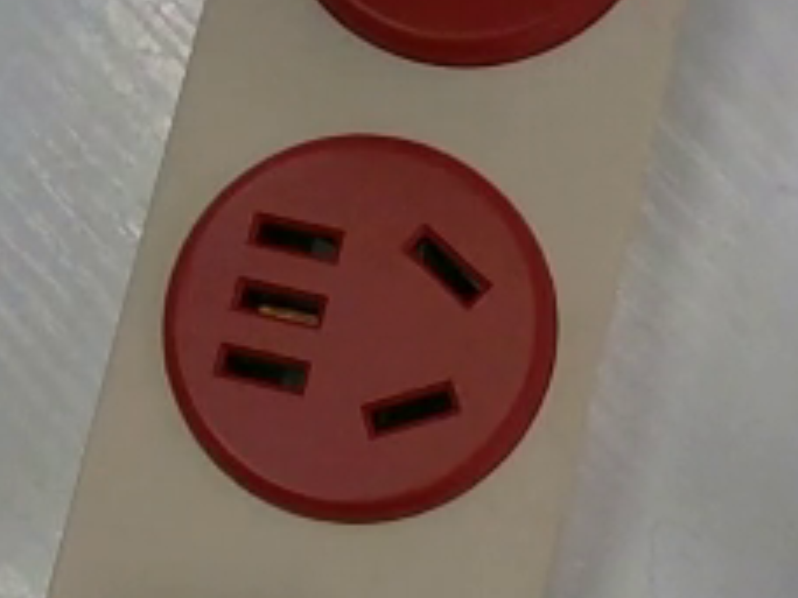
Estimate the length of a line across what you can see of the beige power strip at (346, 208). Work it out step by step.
Real span ≈ 4.5 cm
Edges: (167, 163), (618, 278)
Span in the image = √((618 − 167)² + (278 − 163)²) = 465 px
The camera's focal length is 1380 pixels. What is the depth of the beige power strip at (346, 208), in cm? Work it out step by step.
Distance from the camera = focal length × real span / span in the image = 1380 × 4.5 / 465 = 13.4 cm
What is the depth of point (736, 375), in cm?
15.5
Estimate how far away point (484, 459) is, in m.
0.126
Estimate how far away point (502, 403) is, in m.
0.125
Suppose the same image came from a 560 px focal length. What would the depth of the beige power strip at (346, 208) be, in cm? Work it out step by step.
Distance from the camera = focal length × real span / span in the image = 560 × 4.5 / 465 = 5.4 cm
